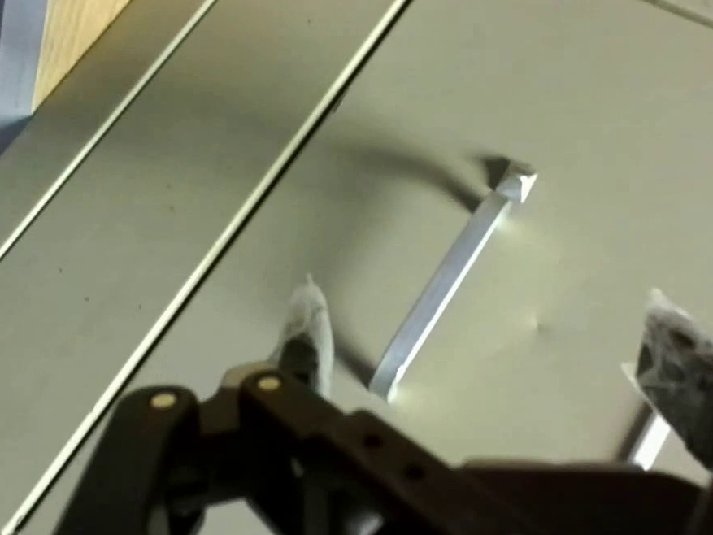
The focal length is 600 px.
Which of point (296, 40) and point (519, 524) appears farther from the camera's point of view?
point (296, 40)

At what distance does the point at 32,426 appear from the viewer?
0.801 ft

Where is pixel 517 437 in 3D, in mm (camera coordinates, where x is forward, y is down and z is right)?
(230, 66, 63)

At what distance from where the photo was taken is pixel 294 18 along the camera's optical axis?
11.78 inches

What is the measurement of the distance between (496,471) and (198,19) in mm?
282

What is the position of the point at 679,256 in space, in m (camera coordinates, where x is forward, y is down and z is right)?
(0.247, -0.005, 0.134)

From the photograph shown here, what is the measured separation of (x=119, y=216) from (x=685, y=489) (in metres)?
0.247

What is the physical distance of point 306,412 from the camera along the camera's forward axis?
0.103m

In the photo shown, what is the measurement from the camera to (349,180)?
272mm

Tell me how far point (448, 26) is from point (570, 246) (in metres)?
0.126

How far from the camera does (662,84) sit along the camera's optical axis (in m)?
0.274

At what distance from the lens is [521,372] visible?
238 mm

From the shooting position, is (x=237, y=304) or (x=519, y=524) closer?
(x=519, y=524)

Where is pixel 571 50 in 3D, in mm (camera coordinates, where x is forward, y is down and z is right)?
(284, -103, 102)

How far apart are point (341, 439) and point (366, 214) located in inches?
7.21

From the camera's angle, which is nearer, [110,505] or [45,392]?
[110,505]

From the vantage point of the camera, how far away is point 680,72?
0.900ft

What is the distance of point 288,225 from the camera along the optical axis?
0.268 meters

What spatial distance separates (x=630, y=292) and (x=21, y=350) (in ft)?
0.844

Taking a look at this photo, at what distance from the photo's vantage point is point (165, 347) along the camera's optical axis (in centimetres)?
25.4

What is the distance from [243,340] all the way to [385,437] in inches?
6.68
